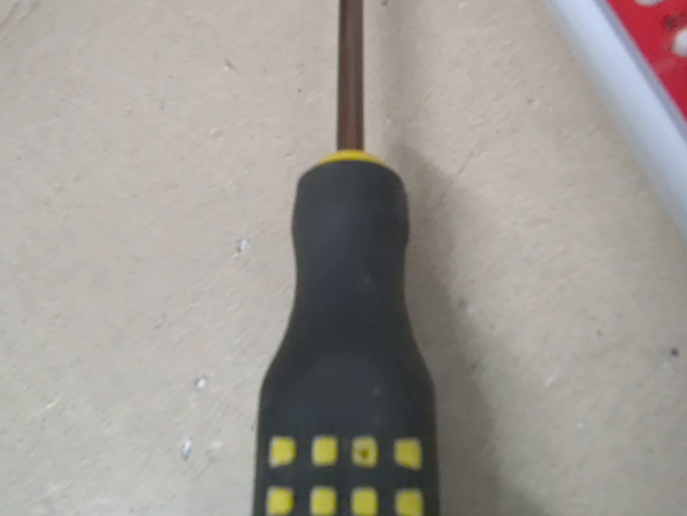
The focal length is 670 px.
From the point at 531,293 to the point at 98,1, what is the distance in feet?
0.422

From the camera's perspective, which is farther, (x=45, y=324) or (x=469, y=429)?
(x=45, y=324)

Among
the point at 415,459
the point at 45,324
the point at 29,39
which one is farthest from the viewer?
the point at 29,39

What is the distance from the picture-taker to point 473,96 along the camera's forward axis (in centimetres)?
13.4

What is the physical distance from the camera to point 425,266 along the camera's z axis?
0.124m

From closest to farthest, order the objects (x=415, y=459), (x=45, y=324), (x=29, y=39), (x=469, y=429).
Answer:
(x=415, y=459), (x=469, y=429), (x=45, y=324), (x=29, y=39)

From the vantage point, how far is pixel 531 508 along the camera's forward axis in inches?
4.23

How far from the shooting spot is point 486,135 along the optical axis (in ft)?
0.427

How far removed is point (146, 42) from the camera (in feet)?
0.528

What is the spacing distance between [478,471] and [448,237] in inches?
1.51

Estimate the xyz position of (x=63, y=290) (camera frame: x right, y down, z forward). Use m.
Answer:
(-0.058, 0.006, 0.142)

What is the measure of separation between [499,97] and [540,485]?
0.220 feet

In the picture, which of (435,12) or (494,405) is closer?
(494,405)

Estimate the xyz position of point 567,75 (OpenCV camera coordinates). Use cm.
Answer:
(4.4, -3.4, 13.0)

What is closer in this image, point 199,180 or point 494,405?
point 494,405

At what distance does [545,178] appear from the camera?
0.407 ft

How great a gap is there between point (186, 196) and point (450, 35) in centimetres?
6.4

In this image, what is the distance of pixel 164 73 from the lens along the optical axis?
6.14 inches

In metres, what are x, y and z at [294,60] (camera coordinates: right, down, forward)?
(-0.011, -0.042, 0.148)

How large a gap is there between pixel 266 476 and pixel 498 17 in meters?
0.099

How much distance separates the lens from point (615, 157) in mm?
122

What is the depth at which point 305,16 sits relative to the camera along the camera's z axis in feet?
0.497

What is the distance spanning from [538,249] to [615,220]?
14 mm
